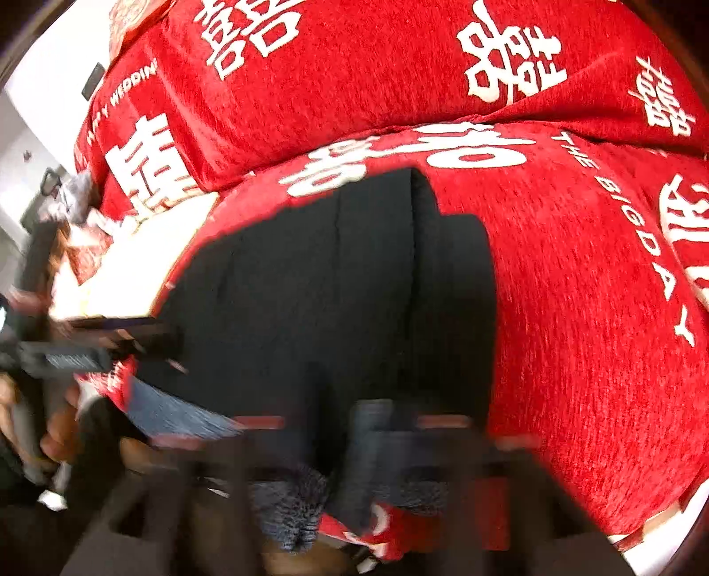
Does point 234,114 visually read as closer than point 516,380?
No

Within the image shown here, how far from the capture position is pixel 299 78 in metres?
0.324

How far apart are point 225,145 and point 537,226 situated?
554 millimetres

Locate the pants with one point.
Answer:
(337, 288)

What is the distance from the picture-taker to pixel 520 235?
7.06 inches

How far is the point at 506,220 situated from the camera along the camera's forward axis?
0.629 feet

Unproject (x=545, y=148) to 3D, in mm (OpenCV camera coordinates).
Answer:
(252, -196, 238)

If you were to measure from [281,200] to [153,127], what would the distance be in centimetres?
49.9

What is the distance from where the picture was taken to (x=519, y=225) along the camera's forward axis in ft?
0.604

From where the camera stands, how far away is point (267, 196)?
1.277 ft

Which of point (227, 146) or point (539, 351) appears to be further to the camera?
point (227, 146)

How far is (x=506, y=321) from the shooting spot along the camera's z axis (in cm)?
14.9

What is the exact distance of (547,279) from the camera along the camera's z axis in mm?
152

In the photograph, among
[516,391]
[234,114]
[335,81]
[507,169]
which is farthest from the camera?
[234,114]

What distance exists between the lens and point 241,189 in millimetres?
481

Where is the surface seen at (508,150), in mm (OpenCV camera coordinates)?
(196, -185, 252)

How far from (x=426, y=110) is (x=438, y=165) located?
0.513 ft

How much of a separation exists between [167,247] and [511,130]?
65.6 centimetres
